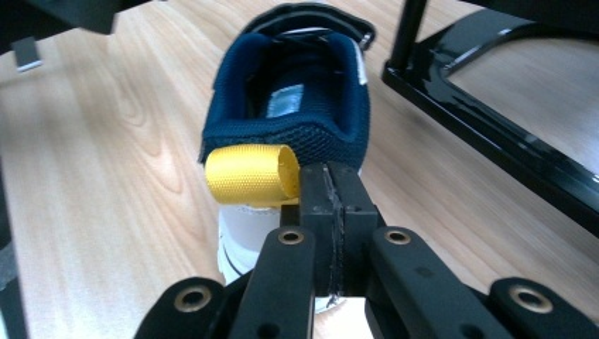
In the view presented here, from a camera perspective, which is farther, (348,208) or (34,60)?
(34,60)

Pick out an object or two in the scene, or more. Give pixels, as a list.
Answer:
- navy sneaker [290, 106]

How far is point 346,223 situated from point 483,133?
17.8cm

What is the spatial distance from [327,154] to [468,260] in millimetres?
117

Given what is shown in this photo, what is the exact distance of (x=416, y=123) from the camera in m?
0.228

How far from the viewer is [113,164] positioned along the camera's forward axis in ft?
0.724

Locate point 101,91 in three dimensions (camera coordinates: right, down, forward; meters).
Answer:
(-0.172, -0.068, 0.266)

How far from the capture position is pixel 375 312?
0.225 ft

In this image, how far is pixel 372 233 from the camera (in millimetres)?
72

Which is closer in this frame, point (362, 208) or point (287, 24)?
point (362, 208)

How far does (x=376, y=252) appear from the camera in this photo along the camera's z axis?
6.7 cm

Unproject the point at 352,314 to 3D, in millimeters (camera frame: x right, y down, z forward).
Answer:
(28, 75, 159)

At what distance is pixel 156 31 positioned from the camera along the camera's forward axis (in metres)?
0.313

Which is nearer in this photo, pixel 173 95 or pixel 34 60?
pixel 173 95

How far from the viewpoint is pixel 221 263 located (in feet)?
0.557

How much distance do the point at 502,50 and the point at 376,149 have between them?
0.162 m

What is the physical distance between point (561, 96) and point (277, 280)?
28.3 cm

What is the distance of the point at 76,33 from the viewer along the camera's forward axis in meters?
0.319
